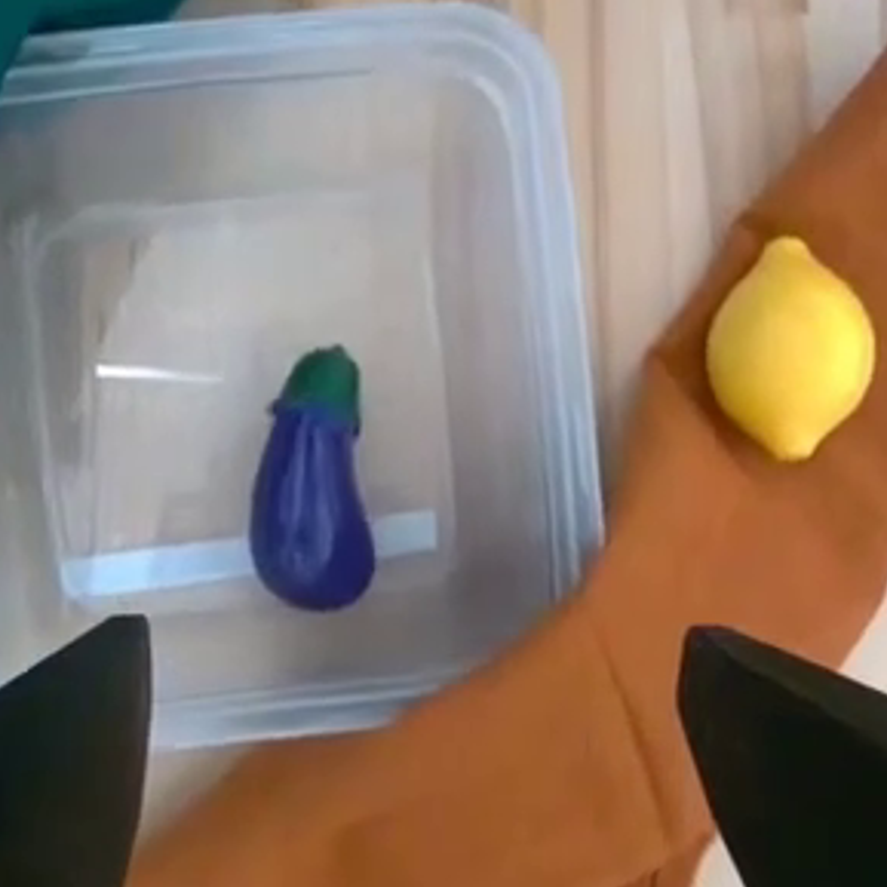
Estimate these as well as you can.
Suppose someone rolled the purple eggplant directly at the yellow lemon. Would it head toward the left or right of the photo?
right
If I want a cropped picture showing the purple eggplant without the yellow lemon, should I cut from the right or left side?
right
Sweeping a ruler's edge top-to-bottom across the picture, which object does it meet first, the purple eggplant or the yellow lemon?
the yellow lemon
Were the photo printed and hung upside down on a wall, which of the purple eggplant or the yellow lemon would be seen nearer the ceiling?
the purple eggplant
